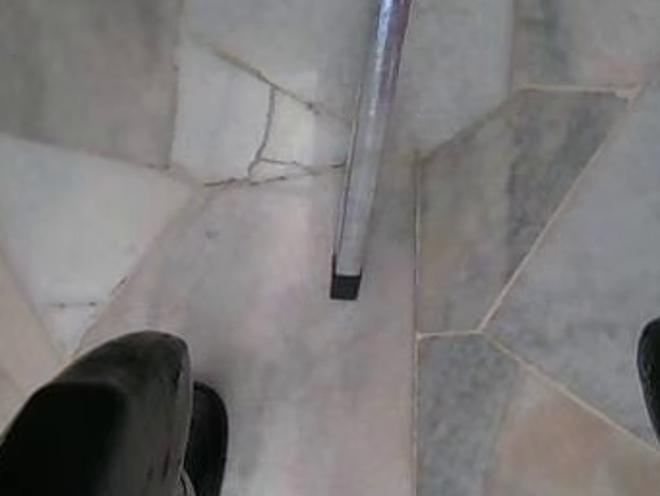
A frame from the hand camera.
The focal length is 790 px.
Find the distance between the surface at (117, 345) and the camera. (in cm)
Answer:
Approximately 9.0 cm.
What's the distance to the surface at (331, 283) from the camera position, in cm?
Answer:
Approximately 61.1 cm.
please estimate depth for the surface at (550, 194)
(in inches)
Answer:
Approximately 25.0 in.
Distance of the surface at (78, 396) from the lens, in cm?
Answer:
Approximately 7.2 cm.
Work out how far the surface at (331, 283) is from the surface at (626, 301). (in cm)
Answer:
Approximately 23.8 cm.
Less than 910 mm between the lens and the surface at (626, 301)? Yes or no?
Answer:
Yes.
